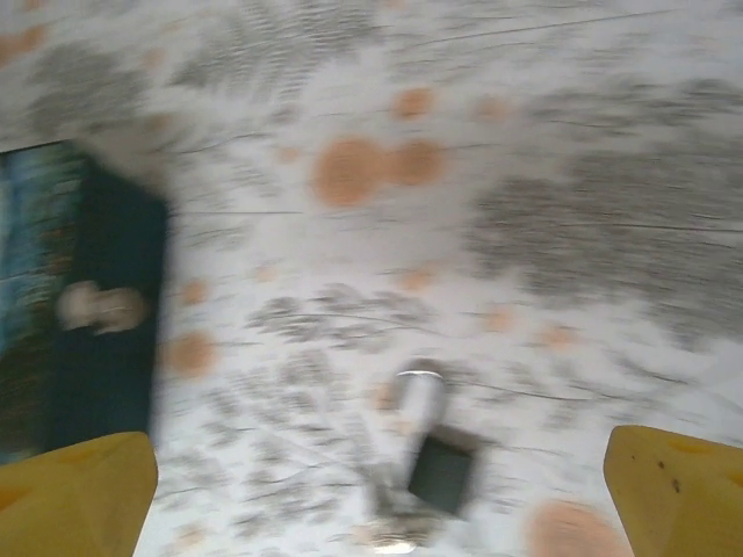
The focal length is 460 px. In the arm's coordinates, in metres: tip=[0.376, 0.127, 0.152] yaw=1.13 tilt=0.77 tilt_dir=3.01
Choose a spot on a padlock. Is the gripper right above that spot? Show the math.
Padlock: at (442, 472)
Where the gripper would land: (458, 426)
Error right in the picture ≈ -0.008 m
Error up in the picture ≈ -0.021 m
Picture right, in the arm's axes = (cos(yaw), sin(yaw)) = (cos(1.13), sin(1.13)) = (0.427, 0.904)
Picture up, in the arm's axes = (-sin(yaw), cos(yaw)) = (-0.904, 0.427)
Move = error right × picture right + error up × picture up = -0.008 × (0.427, 0.904) + (-0.021) × (-0.904, 0.427) = (0.016, -0.016) m
Goal = tip + move = (0.376, 0.127) + (0.016, -0.016) = (0.392, 0.111) m
Distance to move = √(0.016² + (-0.016)²) = 0.023 m
Lined up (within 0.02 m)? 0.023 ≥ 0.02, so no
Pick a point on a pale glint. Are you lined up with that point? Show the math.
Pale glint: at (392, 532)
Where the gripper would land: (458, 426)
Error right in the picture ≈ -0.034 m
Error up in the picture ≈ -0.049 m
Picture right, in the arm's axes = (cos(yaw), sin(yaw)) = (cos(1.13), sin(1.13)) = (0.427, 0.904)
Picture up, in the arm's axes = (-sin(yaw), cos(yaw)) = (-0.904, 0.427)
Move = error right × picture right + error up × picture up = -0.034 × (0.427, 0.904) + (-0.049) × (-0.904, 0.427) = (0.030, -0.052) m
Goal = tip + move = (0.376, 0.127) + (0.030, -0.052) = (0.406, 0.075) m
Distance to move = √(0.030² + (-0.052)²) = 0.060 m
Lined up (within 0.02 m)? 0.060 ≥ 0.02, so no
